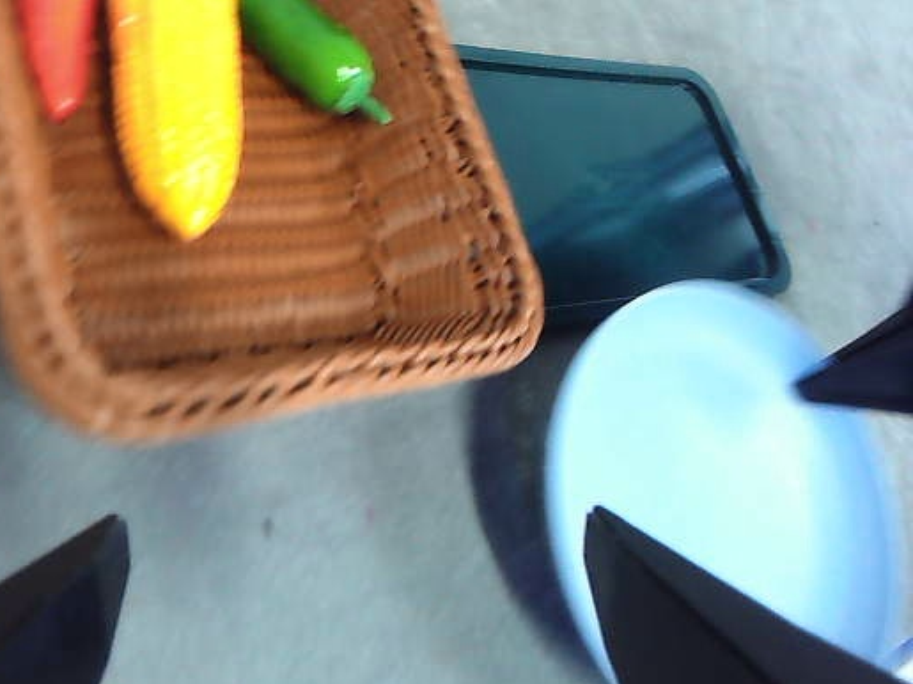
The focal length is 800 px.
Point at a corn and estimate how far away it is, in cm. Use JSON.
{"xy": [178, 62], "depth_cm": 28.9}
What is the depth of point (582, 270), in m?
0.43
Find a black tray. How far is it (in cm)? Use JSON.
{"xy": [612, 179], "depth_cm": 47.1}
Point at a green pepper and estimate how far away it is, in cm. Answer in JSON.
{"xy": [296, 34], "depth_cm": 34.3}
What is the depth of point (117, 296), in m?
0.30
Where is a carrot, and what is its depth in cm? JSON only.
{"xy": [59, 4], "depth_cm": 29.6}
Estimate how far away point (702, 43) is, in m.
0.58
